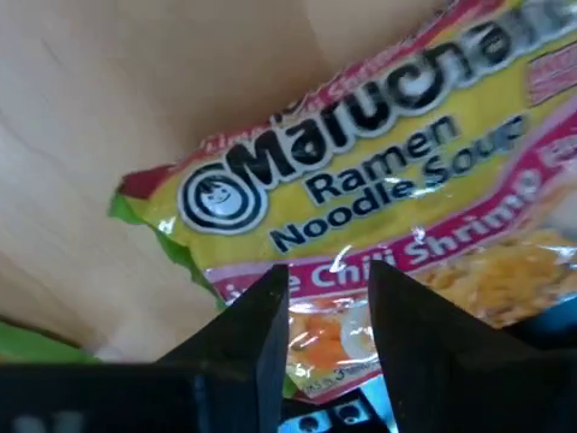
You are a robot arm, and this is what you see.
In which direction and by how much should the end effector translate sideways to align with the packet located at <411, 205> in centimeters? Answer in a sentence. Answer: To be in line with the packet located at <411, 205>, the fingertips should slide 2.3 cm to the right.
In the wrist image, what vertical offset does the packet located at <411, 205> have from the end effector's pointing axis in centimeters? Answer in a sentence. Answer: According to the wrist camera, the packet located at <411, 205> sits relative to the claw's center line at 2.0 cm up.
How far ahead, along the approach direction, is the packet located at <411, 205> from the gripper fingers in centimeters? Answer in a sentence. Answer: The remaining forward travel before the fingers are even with the packet located at <411, 205> is 0.7 cm.
